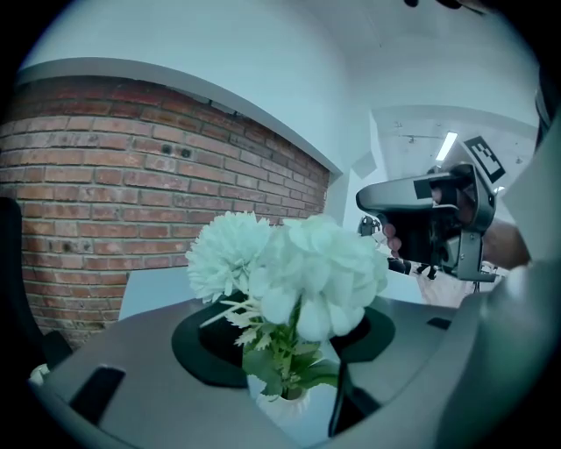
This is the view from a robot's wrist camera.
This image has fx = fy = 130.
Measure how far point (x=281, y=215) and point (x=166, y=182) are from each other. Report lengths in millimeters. About 604 mm
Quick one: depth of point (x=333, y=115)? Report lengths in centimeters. About 80.2 cm
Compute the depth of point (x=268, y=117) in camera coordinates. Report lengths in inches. About 18.9 in
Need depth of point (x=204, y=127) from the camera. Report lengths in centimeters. About 41.8 cm
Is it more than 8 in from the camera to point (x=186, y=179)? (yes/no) Yes
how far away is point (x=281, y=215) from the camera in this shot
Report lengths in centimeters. About 80.9 cm
